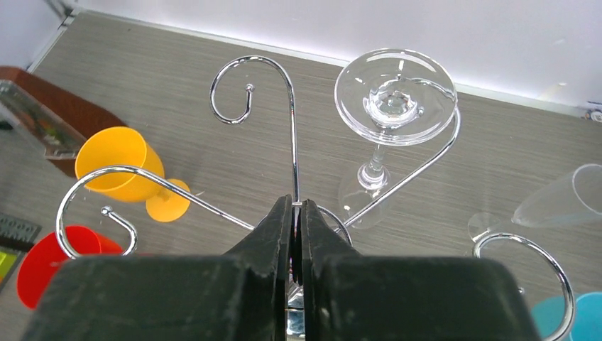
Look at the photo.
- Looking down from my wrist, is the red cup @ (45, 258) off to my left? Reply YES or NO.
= YES.
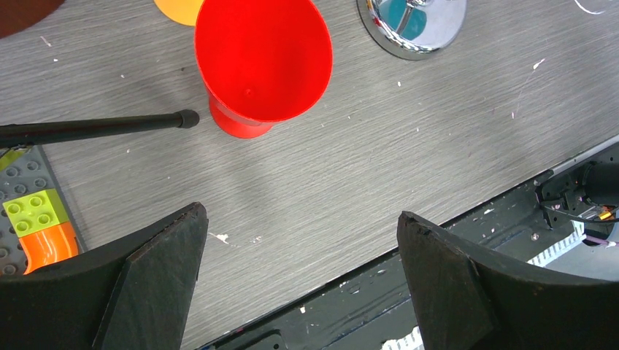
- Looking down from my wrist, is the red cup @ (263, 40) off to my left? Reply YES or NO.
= YES.
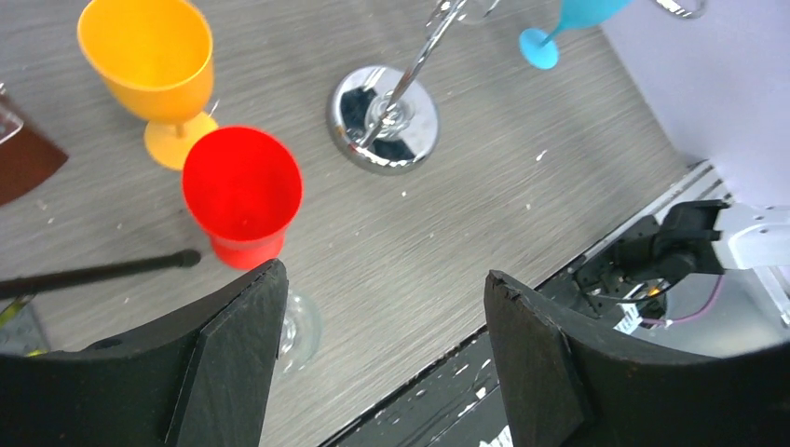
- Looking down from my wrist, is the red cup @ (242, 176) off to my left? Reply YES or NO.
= YES.
